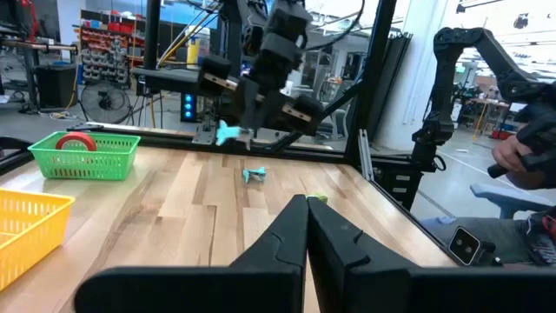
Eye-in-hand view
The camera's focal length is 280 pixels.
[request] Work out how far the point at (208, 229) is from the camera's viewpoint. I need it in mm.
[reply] 385 mm.
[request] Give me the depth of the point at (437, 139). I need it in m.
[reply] 0.808 m.
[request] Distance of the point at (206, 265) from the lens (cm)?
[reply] 32.1 cm.
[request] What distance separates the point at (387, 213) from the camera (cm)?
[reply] 54.3 cm.
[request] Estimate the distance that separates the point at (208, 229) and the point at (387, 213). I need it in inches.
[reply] 13.6 in.
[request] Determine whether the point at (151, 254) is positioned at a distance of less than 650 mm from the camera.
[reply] Yes.
